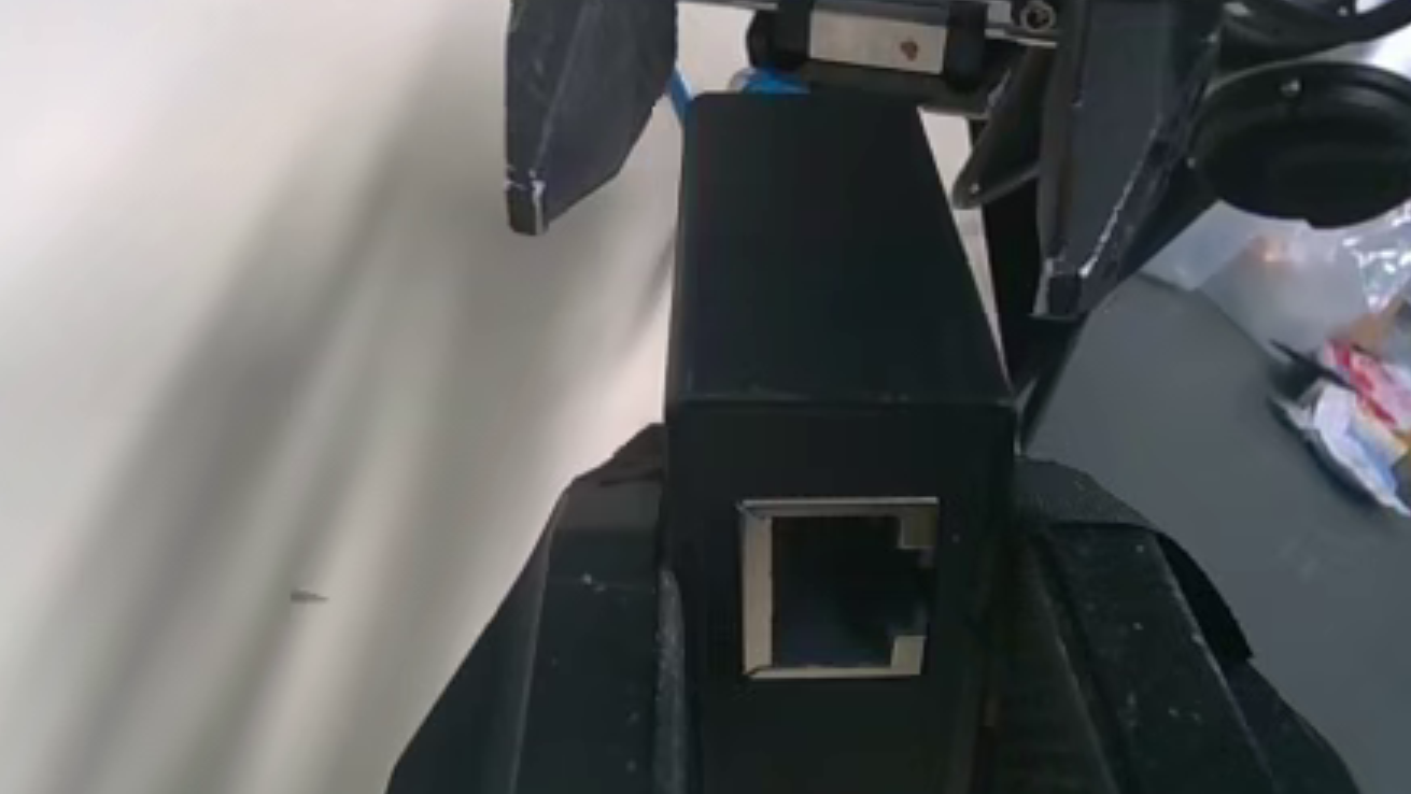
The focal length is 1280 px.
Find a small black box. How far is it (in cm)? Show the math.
Position in the image: (837, 382)
Edge pixels: (669, 543), (988, 550)
Apparent size = sqrt((988 - 669)^2 + (550 - 543)^2) = 319 px
Real size ≈ 2.0 cm
Depth = focal length * real size / apparent size = 1280 * 2.0 / 319 = 8.0 cm
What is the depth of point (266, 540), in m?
0.253
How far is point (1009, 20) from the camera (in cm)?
16.6
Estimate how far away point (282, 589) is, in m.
0.247
